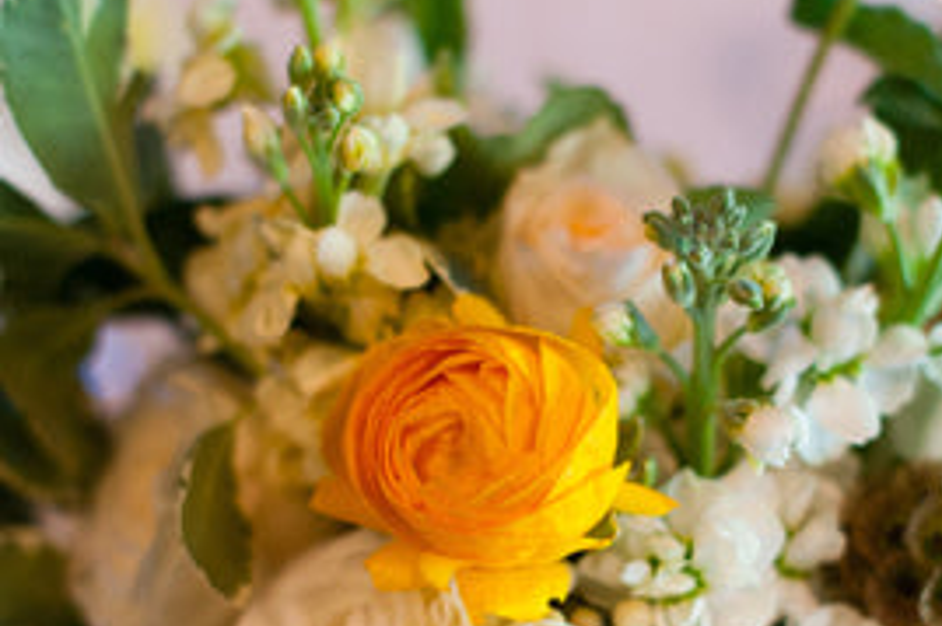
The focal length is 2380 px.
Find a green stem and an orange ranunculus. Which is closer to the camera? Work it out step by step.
Green stem: pixel (824, 50), depth ≈ 41.4 cm
Orange ranunculus: pixel (478, 459), depth ≈ 34.9 cm
Compare the depths: 34.9 < 41.4
Closer to the camera: orange ranunculus
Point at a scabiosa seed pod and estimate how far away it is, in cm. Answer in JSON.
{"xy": [940, 561], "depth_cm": 38.0}
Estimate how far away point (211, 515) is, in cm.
38.8
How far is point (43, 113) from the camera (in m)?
0.401
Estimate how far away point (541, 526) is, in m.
0.347
